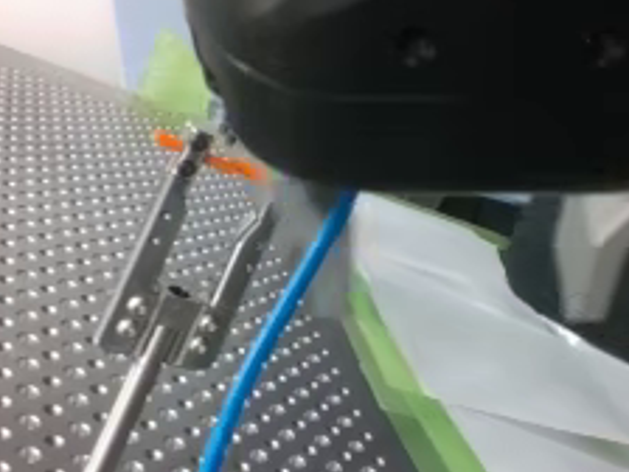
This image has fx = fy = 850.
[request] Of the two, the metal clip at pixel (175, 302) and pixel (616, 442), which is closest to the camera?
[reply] The metal clip at pixel (175, 302)
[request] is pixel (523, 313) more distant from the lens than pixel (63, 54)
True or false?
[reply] False
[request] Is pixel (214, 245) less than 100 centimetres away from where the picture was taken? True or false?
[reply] True
